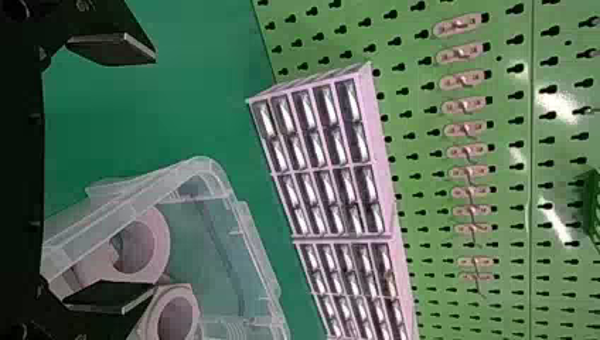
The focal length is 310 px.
the camera and the point at (179,43) less than 30 cm apart? Format: JSON

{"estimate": false}

What depth does the camera see the point at (561,105) at, in centimeters? Roughly is fine. Format: JSON

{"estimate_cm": 56}

distance camera the point at (286,303)
Measure in centimeters. Roughly is fine. Format: JSON

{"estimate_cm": 66}

distance from camera to the point at (569,289), in centimeters? Roughly is fine. Format: JSON

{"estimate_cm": 71}

Guess how far the point at (154,186) is from the lens. Measure in centimeters. Roughly is fine. Format: JSON

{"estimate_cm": 22}

what is distance of the point at (304,118) to the camera
Measure in centimeters. Roughly is fine. Format: JSON

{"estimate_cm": 57}

